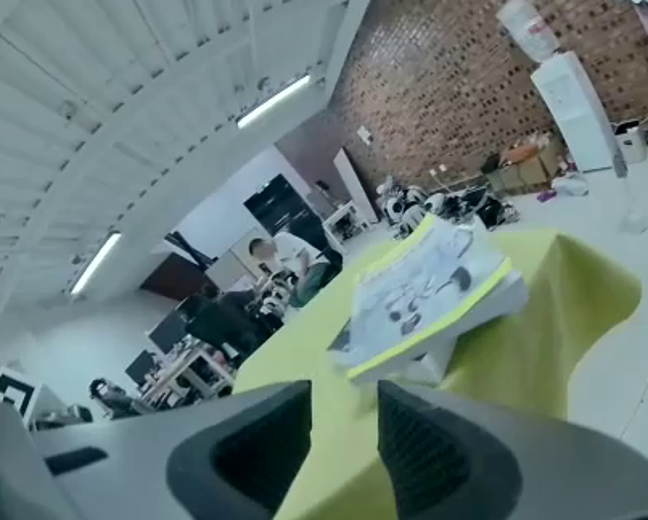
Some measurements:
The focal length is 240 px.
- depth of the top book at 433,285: 25 centimeters
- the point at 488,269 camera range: 19 centimeters
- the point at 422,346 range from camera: 20 centimeters
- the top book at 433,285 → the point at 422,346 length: 8 centimeters
